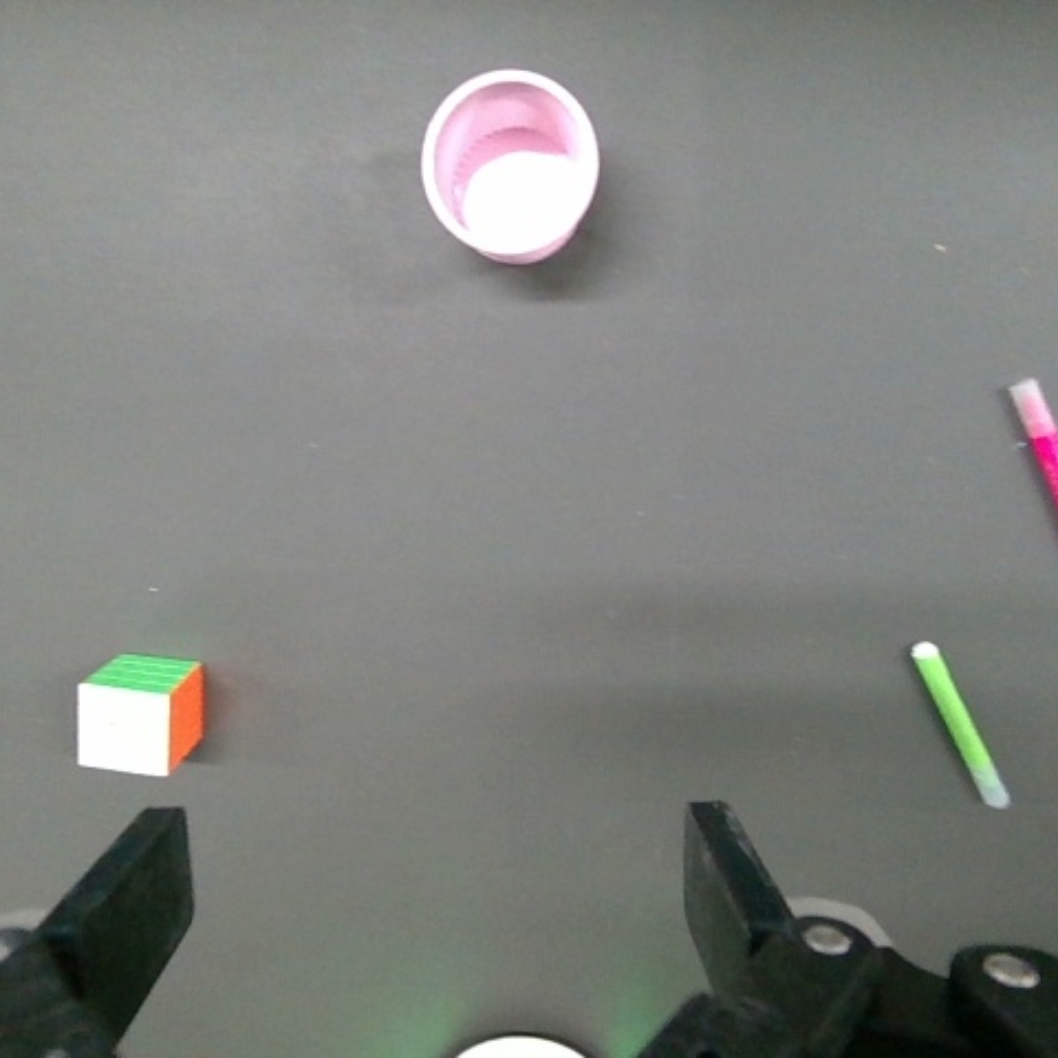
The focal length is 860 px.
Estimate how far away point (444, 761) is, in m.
0.609
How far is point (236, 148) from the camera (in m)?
0.535
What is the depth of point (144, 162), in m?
0.539
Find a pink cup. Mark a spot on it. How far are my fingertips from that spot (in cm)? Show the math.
Where the fingertips would meet: at (440, 861), depth: about 16.4 cm
Pink cup: at (512, 164), depth: about 51.6 cm
Ahead = object depth - fingertip depth = 51.6 - 16.4 = 35.2 cm
Right of the fingertips: about 2.2 cm
Down from the fingertips: about -28.9 cm
Straight-line distance = sqrt(ahead^2 + right^2 + down^2) = sqrt(35.2^2 + 2.2^2 + (-28.9)^2) = 45.6 cm
